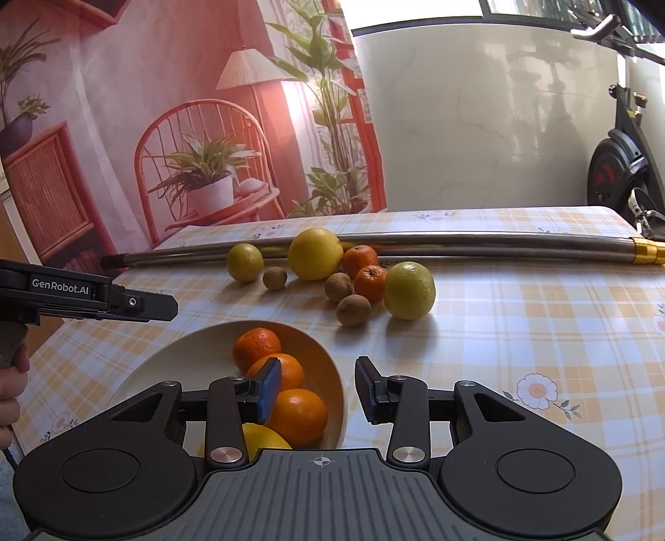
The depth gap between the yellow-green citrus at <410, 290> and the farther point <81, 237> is 0.382 m.
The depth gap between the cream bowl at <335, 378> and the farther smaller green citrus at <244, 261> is 0.172 m.
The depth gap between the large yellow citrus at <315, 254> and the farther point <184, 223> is 0.489 m.
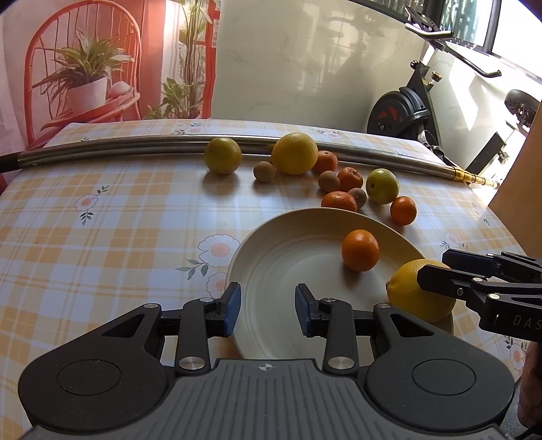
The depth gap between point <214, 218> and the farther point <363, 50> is 0.898 m.
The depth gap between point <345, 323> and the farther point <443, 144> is 1.007 m.
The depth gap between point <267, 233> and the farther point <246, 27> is 0.780 m.
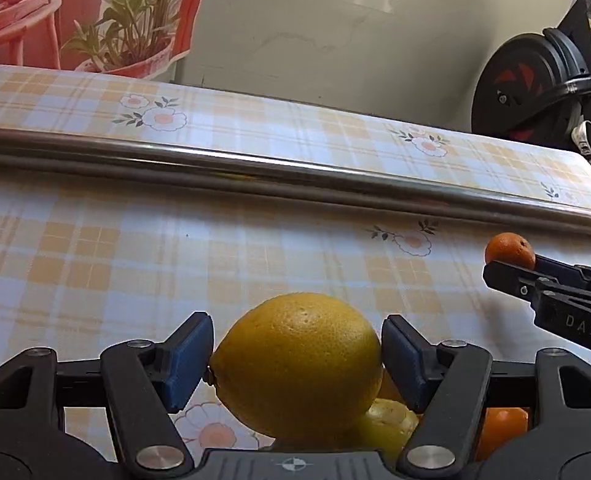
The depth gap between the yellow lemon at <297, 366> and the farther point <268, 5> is 1.111 m.
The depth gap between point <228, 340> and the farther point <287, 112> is 0.306 m.
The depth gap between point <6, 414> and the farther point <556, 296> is 0.158 m.
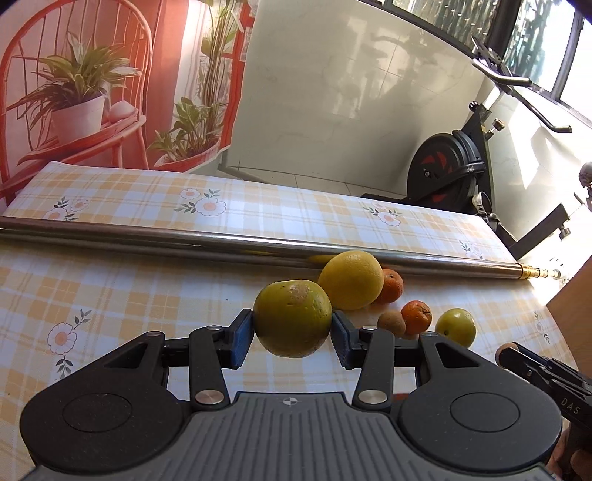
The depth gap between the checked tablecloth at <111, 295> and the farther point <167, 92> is 0.423 m.
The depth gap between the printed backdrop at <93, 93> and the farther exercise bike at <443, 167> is 0.697 m.
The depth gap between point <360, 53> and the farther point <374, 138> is 0.326 m.
